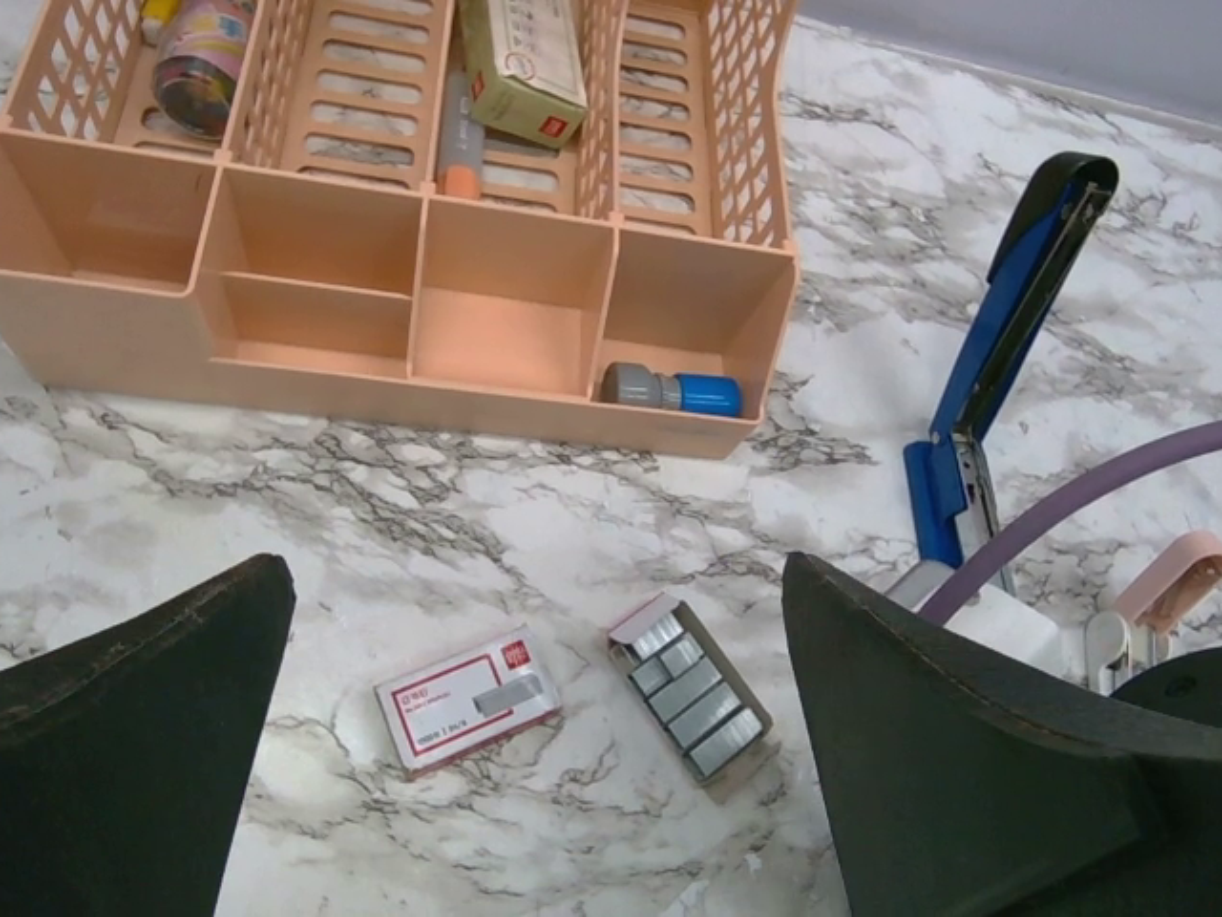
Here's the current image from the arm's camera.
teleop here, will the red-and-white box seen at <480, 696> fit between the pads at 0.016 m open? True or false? false
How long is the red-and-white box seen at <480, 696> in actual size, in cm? 6.5 cm
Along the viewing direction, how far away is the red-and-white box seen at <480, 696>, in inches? 13.2 in
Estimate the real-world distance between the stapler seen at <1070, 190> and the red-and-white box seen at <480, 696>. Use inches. 12.9 in
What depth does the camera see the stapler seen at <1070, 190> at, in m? 0.350 m
